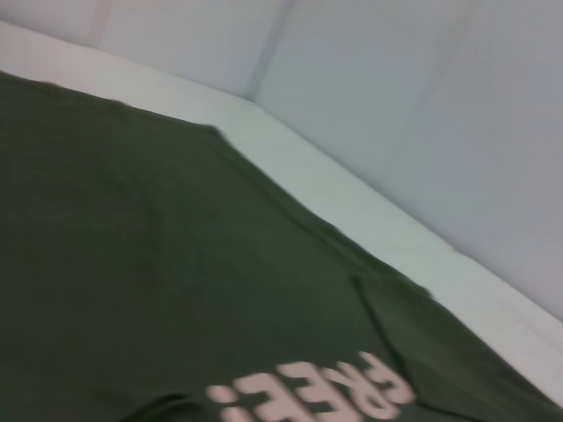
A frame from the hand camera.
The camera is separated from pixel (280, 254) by 0.514 m.
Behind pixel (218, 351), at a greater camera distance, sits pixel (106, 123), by 0.286 m.
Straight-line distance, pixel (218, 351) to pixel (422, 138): 0.723 m.
